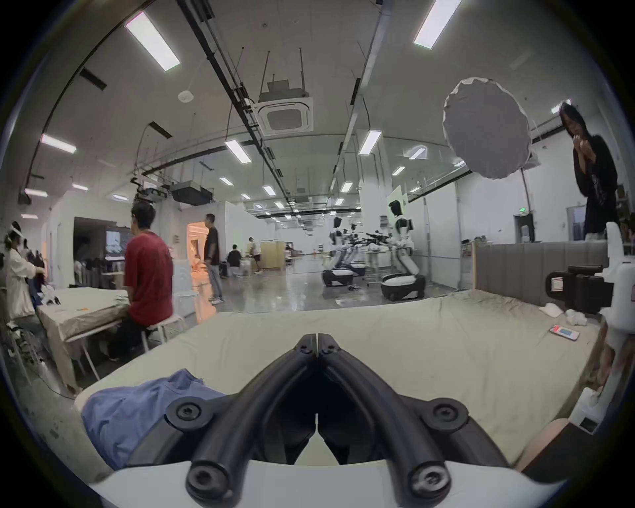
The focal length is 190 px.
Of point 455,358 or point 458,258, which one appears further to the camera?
point 458,258

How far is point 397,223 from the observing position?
8.872 ft

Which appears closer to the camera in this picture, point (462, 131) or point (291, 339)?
point (291, 339)

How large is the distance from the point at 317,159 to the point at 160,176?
6.67 m

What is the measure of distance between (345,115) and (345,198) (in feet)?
13.44

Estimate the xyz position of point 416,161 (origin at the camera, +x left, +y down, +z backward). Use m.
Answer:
(-4.575, -4.297, -7.226)

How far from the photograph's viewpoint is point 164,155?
5.08 m

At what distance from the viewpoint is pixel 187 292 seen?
196.7cm

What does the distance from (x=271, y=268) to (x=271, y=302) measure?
4563 millimetres

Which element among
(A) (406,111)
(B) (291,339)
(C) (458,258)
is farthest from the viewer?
(A) (406,111)

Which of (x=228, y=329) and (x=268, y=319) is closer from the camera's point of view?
(x=228, y=329)

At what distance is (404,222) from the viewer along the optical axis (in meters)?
2.61

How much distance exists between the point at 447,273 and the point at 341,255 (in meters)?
2.35

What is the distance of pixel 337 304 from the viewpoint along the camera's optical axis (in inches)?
115.39

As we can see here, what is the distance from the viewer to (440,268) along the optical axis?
3.05 meters

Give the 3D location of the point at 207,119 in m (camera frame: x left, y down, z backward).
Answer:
(3.405, -4.207, -4.160)

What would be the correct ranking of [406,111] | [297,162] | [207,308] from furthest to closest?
[297,162], [406,111], [207,308]

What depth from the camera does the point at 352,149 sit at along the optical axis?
6.73 m

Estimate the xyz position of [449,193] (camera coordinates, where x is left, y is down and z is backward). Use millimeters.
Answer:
(-2185, -1019, -2505)

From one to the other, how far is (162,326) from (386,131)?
26.813 feet

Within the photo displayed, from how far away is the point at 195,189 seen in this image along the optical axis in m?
5.55

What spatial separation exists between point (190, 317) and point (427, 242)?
4.49 meters

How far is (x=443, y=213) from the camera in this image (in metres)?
2.79
